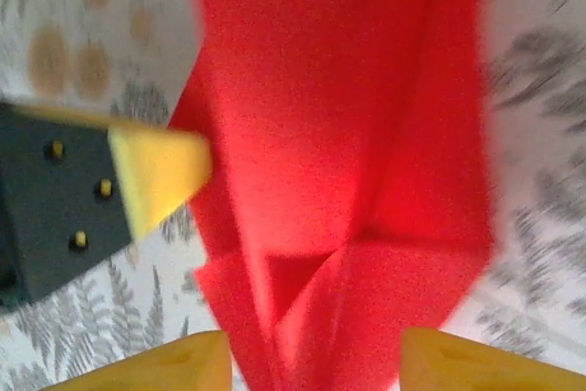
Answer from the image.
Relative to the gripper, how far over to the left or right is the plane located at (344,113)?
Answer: Right: 10mm.
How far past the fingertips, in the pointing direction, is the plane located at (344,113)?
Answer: Roughly 74mm.
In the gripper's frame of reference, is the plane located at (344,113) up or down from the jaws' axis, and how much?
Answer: Up: 21mm.
